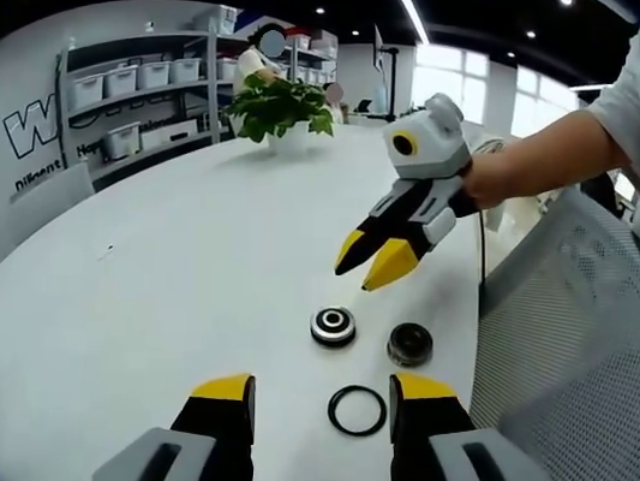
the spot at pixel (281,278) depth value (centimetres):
30.7
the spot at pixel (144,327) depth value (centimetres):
22.7
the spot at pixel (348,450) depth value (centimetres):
13.8
